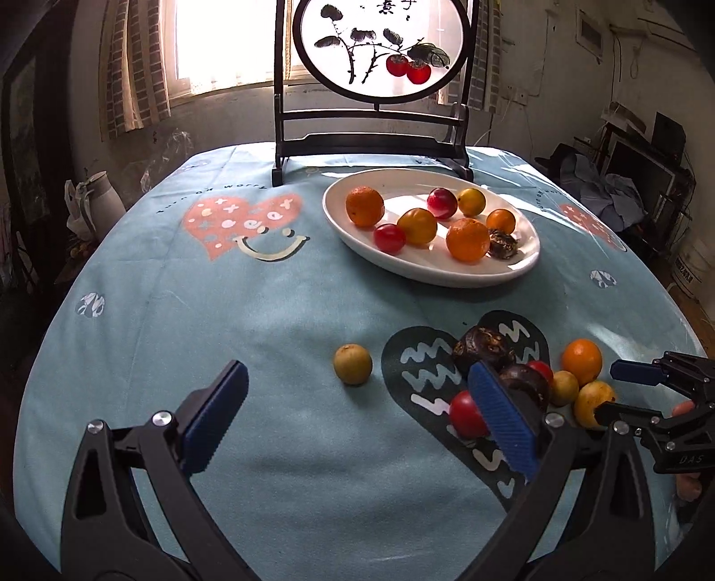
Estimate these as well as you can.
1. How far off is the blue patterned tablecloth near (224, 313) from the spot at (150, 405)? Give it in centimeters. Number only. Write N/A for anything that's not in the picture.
9.7
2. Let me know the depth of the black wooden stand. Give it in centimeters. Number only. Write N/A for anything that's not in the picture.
46.3
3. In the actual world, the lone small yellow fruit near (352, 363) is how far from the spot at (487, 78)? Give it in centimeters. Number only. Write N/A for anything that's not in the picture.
111.8
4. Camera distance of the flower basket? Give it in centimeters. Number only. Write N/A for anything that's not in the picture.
N/A
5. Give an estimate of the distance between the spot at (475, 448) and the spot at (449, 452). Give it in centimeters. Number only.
1.8
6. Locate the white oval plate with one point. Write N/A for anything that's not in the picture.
(429, 273)
